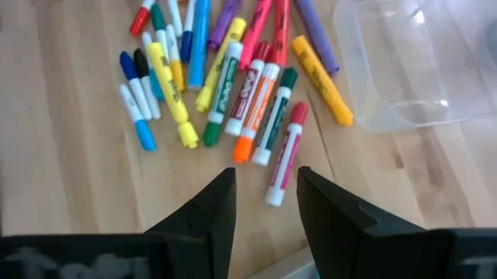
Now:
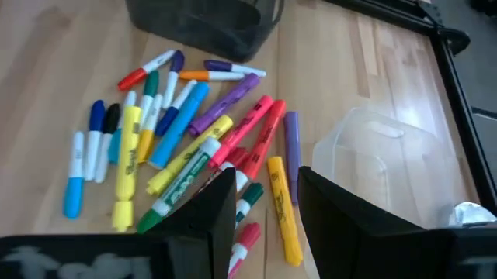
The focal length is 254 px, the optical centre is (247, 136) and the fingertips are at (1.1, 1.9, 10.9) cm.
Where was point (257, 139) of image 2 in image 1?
[274, 28]
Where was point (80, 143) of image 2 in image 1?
[127, 93]
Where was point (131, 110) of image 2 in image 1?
[152, 47]
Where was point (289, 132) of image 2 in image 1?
[303, 9]
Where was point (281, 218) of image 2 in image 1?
[322, 90]
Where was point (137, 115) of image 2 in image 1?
[159, 49]
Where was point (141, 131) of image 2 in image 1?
[170, 62]
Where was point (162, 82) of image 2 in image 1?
[166, 12]
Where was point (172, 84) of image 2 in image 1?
[175, 11]
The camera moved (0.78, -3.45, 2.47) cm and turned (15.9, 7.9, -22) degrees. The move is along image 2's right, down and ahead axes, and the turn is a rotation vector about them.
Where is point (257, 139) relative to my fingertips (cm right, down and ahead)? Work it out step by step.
Match in image 1: (274, 28)
Lens distortion: small
Corrected for the turn = (274, 28) rotated by (-15.9, -7.9, 22) degrees = (261, 113)
Shift in y = 113 - 139 = -26 px
Pixels from centre = 113 - 136 = -23 px
Depth = (focal length · move down - pixels from centre · move ahead) / shift = (254 · (-3.45) - (-23) · 2.47) / (-26) = (-876.3 - (-56.81)) / (-26) = -819.49 / (-26) = 31.5 cm
Right of the camera = (x - centre x) · depth / focal length = (257 - 247) · 31.5 / 254 = 1.2 cm
Down from the camera = (y - centre y) · depth / focal length = (139 - 136) · 31.5 / 254 = 0.4 cm
Offset = (right, down, depth) - fingertips = (1.2, 0.4, 31.5) - (1.1, 1.9, 10.9) = (0.1, -1.5, 20.6) cm
Between the fingers? no
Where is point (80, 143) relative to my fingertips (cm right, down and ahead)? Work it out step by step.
Match in image 1: (127, 93)
Lens distortion: small
Corrected for the turn = (127, 93) rotated by (-15.9, -7.9, 22) degrees = (100, 111)
Shift in y = 111 - 143 = -32 px
Pixels from centre = 111 - 136 = -25 px
Depth = (focal length · move down - pixels from centre · move ahead) / shift = (254 · (-3.45) - (-25) · 2.47) / (-32) = (-876.3 - (-61.75)) / (-32) = -814.55 / (-32) = 25.5 cm
Right of the camera ≈ -17.0 cm
Down from the camera ≈ 0.7 cm
Offset = (right, down, depth) - fingertips = (-17.0, 0.7, 25.5) - (1.1, 1.9, 10.9) = (-18.1, -1.2, 14.6) cm
Between the fingers? no
